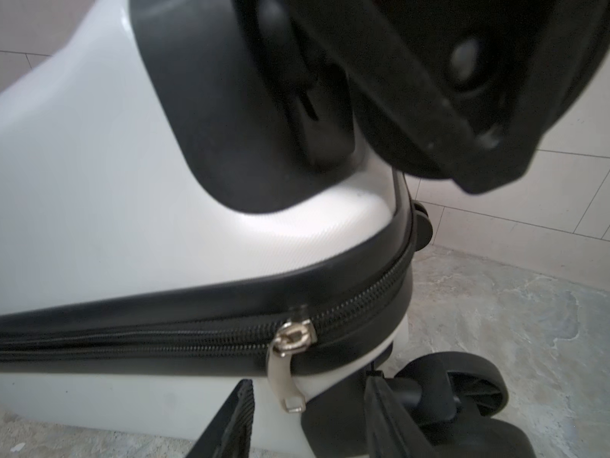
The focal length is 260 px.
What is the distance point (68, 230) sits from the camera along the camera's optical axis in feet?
0.346

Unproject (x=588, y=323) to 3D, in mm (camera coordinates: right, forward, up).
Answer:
(411, 356, -128)

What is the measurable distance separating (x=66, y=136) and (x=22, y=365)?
13.4 centimetres

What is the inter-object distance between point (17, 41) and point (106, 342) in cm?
69.9

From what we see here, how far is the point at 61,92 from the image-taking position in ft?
0.283

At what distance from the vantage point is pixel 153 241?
9.8cm

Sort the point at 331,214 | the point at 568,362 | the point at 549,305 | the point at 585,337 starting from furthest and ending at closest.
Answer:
the point at 549,305 → the point at 585,337 → the point at 568,362 → the point at 331,214

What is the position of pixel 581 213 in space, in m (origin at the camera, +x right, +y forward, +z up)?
(0.476, 0.431, 0.025)

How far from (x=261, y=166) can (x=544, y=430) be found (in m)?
0.357

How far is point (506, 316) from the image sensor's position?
0.368 m

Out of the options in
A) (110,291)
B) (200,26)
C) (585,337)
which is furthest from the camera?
(585,337)

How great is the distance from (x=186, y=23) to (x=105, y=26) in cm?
3.0

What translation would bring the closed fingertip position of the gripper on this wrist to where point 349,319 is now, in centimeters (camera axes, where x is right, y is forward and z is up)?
(1.4, 0.5, 2.2)

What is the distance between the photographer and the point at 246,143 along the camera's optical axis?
0.078 meters

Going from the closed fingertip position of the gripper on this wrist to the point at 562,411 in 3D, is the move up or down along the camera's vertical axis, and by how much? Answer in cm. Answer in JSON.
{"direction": "down", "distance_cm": 12.2}

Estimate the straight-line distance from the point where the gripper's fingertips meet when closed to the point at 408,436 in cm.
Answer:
3.9

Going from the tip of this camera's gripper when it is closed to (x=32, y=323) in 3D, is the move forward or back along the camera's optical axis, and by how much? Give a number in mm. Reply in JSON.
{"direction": "forward", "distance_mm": 36}

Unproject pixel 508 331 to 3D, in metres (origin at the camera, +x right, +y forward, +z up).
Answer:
(0.283, 0.344, -0.133)

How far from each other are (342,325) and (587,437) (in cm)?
32.9

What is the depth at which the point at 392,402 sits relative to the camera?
0.074m

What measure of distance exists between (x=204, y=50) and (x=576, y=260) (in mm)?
656

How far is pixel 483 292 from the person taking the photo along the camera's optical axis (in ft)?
1.348

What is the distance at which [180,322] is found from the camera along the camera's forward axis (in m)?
0.106

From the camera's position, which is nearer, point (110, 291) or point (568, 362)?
point (110, 291)

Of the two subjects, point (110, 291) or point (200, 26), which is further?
point (110, 291)

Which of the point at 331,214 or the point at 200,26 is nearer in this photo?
the point at 200,26

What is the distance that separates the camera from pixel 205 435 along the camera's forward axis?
0.064m
